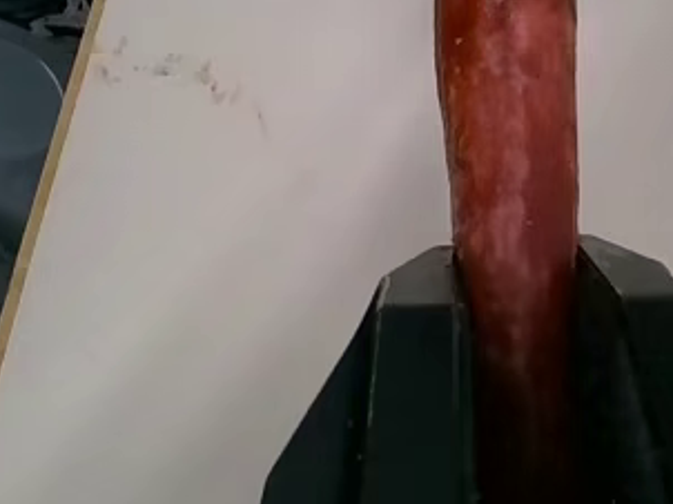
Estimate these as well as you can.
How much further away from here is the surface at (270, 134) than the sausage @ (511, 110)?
The surface at (270, 134) is more remote from the camera than the sausage @ (511, 110) by 0.128 meters.

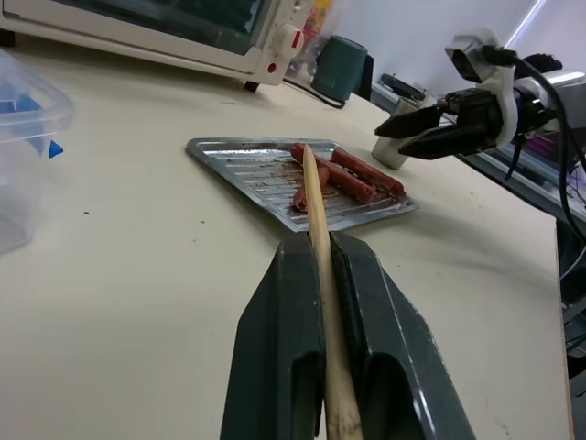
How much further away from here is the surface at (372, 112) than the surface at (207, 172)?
The surface at (372, 112) is more remote from the camera than the surface at (207, 172) by 0.491 meters.

